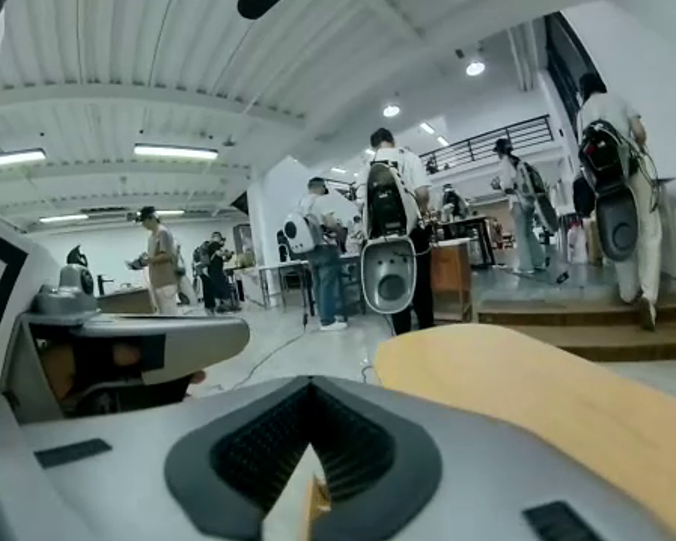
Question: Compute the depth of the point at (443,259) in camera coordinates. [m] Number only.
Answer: 1.8

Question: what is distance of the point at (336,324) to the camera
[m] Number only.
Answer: 2.4

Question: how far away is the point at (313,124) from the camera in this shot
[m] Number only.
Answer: 2.9

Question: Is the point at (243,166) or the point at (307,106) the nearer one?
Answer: point at (307,106)

